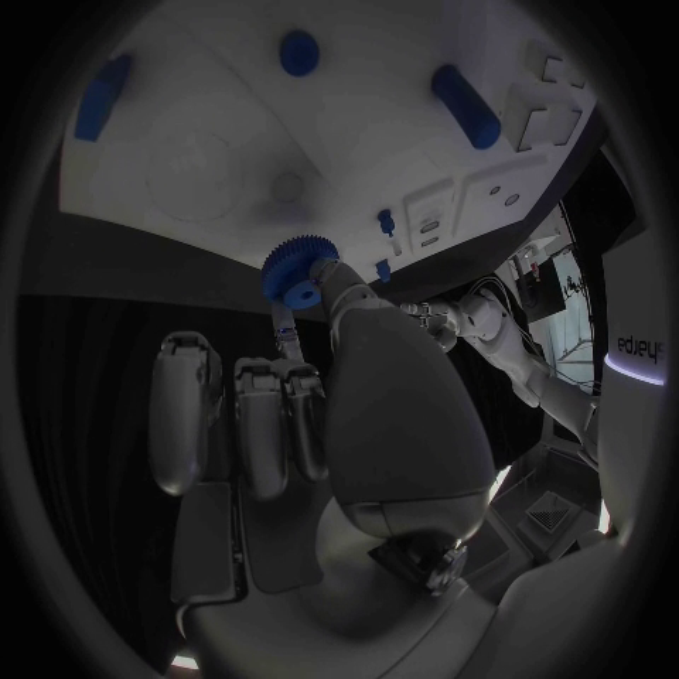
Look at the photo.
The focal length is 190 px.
- I need to know: is the spot at pixel (x=481, y=208) over 300 mm from the camera? Answer yes or no.
- no
- Looking at this photo, what's the depth of the board located at (x=214, y=170)?
- Looks like 87 mm.
- Can you tell how far the spot at pixel (x=443, y=313) is from the camera?
- That's 375 mm.
- How far does the spot at pixel (x=171, y=294) lie from the point of view of this shot?
- The depth is 183 mm.
- Estimate the real-world distance between the board located at (x=214, y=170) and the spot at pixel (x=171, y=294).
- 164 mm
- is the spot at pixel (x=296, y=133) more distant from the lens than the spot at pixel (x=473, y=313)
Answer yes or no.
- no
- farther from camera: the spot at pixel (x=299, y=133) or the spot at pixel (x=253, y=273)?
- The spot at pixel (x=253, y=273) sits farther back.
